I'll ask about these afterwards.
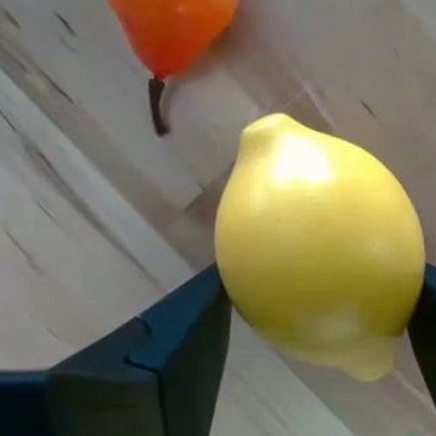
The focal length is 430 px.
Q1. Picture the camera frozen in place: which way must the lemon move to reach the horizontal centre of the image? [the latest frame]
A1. Left

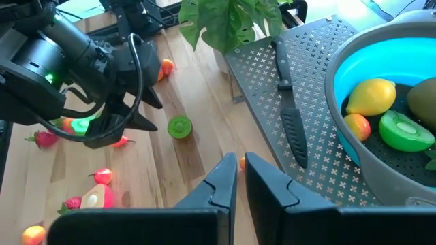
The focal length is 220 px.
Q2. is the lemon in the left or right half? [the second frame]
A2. Right

